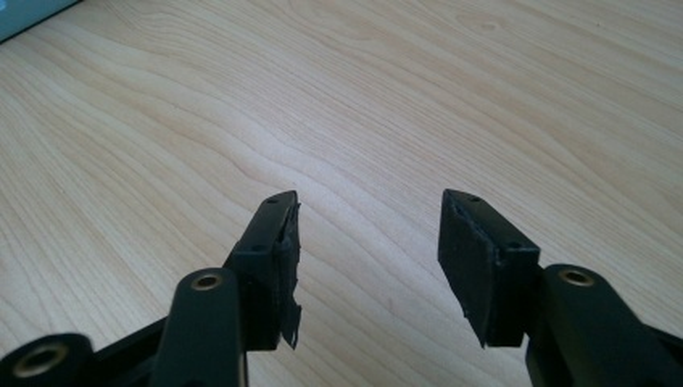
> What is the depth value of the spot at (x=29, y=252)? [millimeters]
~164 millimeters
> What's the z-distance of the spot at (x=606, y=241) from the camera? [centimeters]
~17.0 centimeters
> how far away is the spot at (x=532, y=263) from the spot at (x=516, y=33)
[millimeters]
~229 millimeters
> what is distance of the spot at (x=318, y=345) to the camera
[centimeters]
~14.6 centimeters
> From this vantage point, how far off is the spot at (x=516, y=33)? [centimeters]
~24.1 centimeters
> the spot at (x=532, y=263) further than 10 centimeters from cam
no
